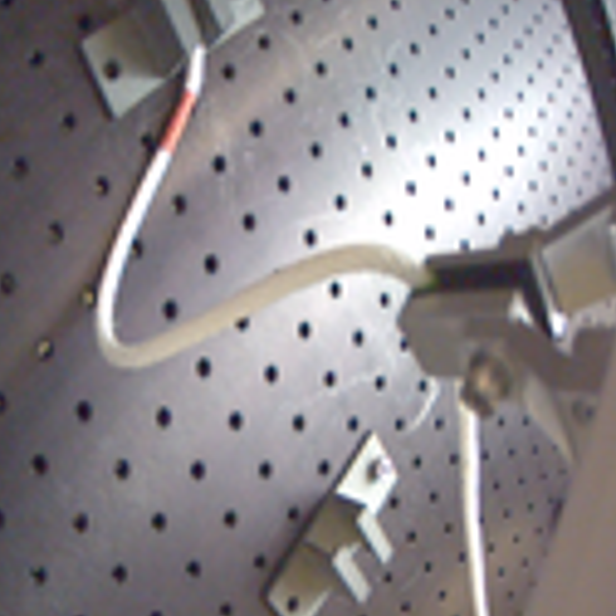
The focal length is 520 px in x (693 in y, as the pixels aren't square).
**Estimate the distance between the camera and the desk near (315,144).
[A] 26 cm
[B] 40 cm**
[A]

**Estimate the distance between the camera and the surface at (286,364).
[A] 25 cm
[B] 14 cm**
[A]

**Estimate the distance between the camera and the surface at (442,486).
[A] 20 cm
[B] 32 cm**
[B]

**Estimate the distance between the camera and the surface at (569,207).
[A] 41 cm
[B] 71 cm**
[A]

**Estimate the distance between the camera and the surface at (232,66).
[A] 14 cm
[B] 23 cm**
[B]

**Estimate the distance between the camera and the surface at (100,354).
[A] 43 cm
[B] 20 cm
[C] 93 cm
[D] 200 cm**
[B]

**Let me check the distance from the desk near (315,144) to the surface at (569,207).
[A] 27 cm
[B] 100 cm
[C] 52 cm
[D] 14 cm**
[A]

